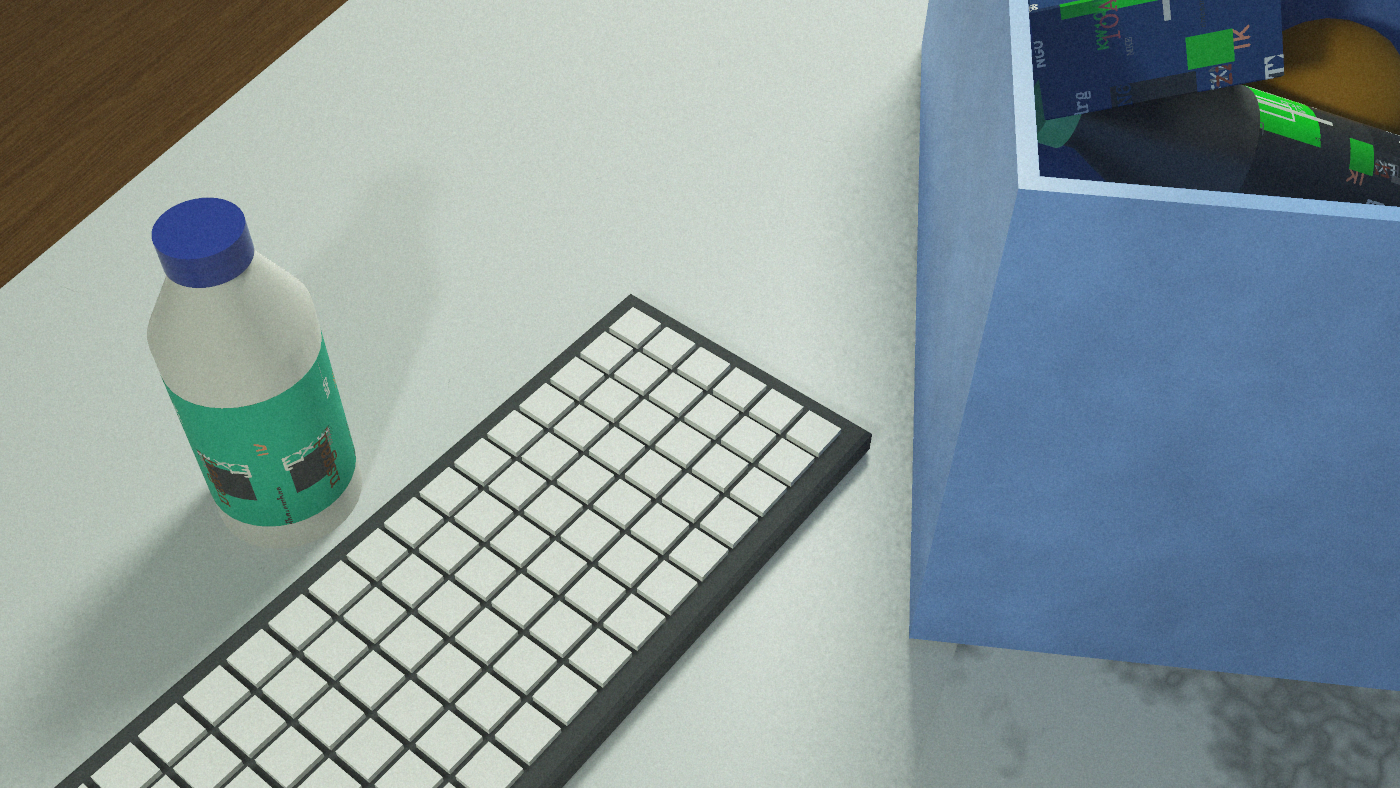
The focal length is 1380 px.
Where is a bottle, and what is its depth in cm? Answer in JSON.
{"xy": [250, 380], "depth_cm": 47.2}
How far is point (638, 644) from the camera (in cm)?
49.8
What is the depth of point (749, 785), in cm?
48.1
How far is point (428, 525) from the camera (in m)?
0.53
